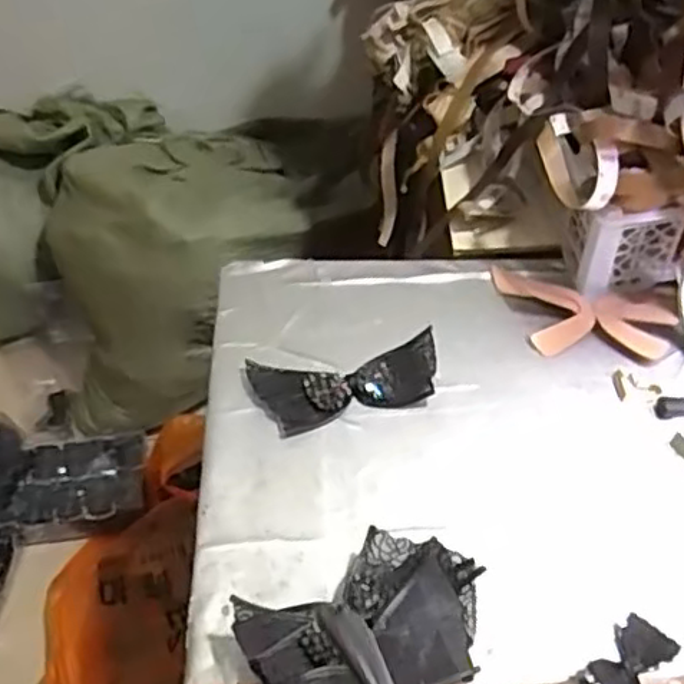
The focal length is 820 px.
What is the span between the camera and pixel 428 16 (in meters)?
1.139

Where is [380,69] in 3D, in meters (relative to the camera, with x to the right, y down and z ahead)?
(0.057, -0.396, 1.220)

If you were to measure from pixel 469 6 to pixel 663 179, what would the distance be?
43.7 centimetres

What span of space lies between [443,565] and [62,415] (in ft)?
4.029

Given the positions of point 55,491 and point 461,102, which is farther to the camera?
point 55,491

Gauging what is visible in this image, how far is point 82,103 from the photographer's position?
5.746 feet

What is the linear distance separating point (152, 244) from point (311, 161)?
0.565 meters

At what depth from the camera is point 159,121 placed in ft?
5.967

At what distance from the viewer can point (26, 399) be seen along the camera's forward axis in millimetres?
1764

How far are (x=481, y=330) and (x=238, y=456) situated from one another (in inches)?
12.32

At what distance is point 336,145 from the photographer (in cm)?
188.3

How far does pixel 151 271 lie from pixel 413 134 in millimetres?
567

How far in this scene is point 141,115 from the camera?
182.7 centimetres

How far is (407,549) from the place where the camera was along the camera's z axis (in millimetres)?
711

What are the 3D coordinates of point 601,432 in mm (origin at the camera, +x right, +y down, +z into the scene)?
(270, 94, 849)

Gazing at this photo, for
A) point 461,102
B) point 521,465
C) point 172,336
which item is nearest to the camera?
point 521,465

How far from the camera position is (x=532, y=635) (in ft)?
2.271

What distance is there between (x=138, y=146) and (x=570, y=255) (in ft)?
3.389

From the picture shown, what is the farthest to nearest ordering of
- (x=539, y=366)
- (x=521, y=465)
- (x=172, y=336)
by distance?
(x=172, y=336) → (x=539, y=366) → (x=521, y=465)

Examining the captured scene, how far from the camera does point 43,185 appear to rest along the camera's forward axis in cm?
165.5

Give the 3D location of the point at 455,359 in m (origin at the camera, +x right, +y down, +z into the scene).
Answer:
(0.124, 0.019, 0.901)

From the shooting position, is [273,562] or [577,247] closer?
[273,562]
